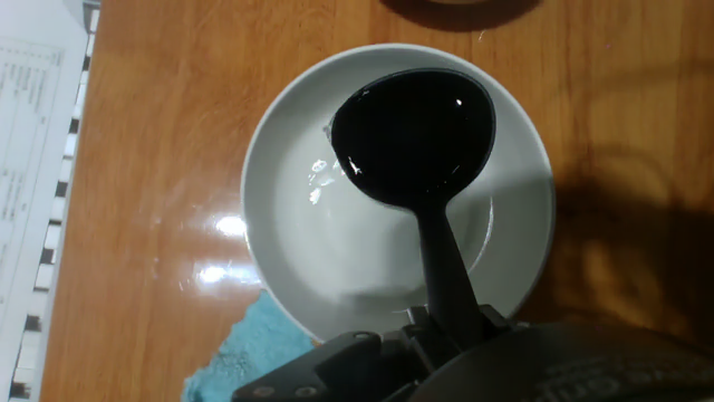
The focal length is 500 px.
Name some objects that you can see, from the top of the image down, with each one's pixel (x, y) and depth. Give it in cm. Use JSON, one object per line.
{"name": "white printed paper", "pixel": [42, 42], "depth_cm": 35.4}
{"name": "white bowl", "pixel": [336, 259], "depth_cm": 34.7}
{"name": "turquoise cloth", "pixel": [266, 338], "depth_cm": 35.1}

